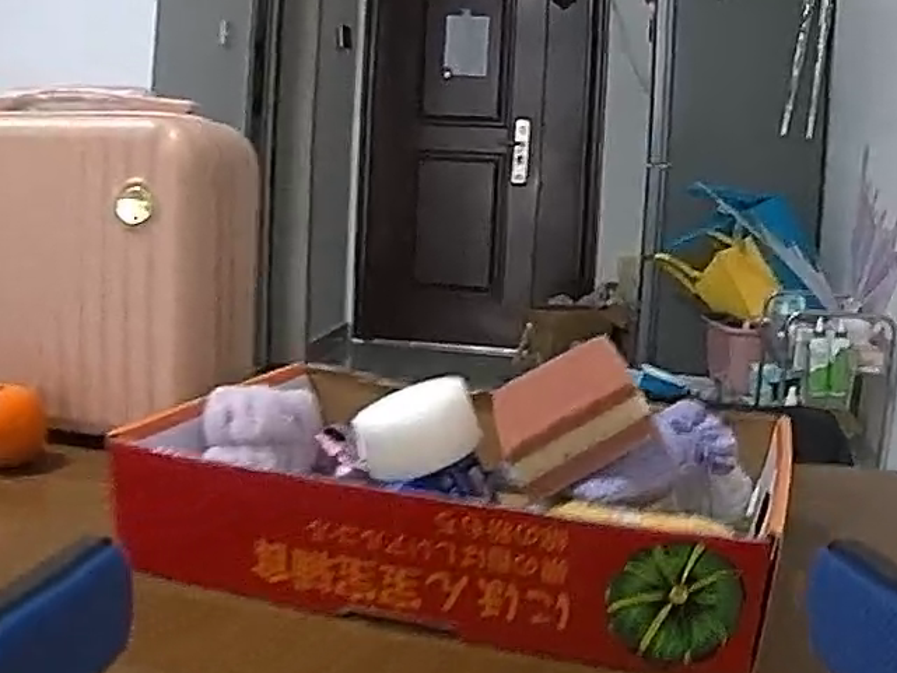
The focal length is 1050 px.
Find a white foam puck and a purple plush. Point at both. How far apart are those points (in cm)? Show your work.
White foam puck: at (419, 430), depth ≈ 50.6 cm
Purple plush: at (262, 430), depth ≈ 51.8 cm
Difference in the image plane ≈ 8.0 cm
Depth difference = 51.8 − 50.6 = 1.2 cm
Total distance = √(difference in the image plane² + depth difference²) = √(8.0² + 1.2²) = 8.1 cm
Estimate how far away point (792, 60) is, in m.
3.081
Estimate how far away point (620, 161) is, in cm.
491.5
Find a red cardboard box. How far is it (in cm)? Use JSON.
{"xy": [458, 574], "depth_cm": 45.4}
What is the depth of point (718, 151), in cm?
315.3
